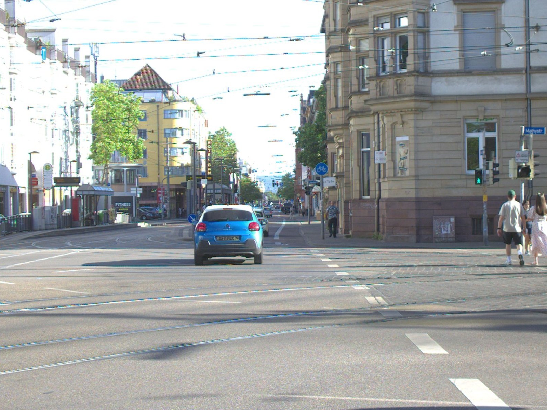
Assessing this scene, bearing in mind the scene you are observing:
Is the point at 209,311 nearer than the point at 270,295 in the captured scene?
Yes

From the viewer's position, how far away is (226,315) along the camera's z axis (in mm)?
16015

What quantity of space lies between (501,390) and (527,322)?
516cm

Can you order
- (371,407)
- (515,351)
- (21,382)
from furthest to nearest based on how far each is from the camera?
1. (515,351)
2. (21,382)
3. (371,407)

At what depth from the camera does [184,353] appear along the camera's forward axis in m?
11.7

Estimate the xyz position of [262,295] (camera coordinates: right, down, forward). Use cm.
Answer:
(-18, 151, 1971)

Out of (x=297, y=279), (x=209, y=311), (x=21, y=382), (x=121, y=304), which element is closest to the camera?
(x=21, y=382)

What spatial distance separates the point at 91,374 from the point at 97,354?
1650mm

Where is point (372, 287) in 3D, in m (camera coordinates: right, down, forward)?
(1.80, 1.50, 21.33)

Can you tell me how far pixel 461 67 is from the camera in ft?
145

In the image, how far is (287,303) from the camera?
17854 mm

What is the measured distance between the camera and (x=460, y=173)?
145 feet

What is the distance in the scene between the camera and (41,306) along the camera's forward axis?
1802 cm

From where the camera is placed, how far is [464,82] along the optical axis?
44.3m

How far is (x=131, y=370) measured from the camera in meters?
10.7

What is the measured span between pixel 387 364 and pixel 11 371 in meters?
3.52

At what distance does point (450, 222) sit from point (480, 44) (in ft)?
22.2

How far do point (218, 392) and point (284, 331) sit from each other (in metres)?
4.52

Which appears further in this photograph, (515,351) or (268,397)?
(515,351)

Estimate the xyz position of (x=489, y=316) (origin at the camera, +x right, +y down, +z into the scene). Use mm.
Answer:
(2889, 1484, 15698)

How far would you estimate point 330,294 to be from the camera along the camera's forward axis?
19.6 m

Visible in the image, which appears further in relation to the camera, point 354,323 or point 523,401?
point 354,323

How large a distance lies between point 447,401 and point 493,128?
41763mm
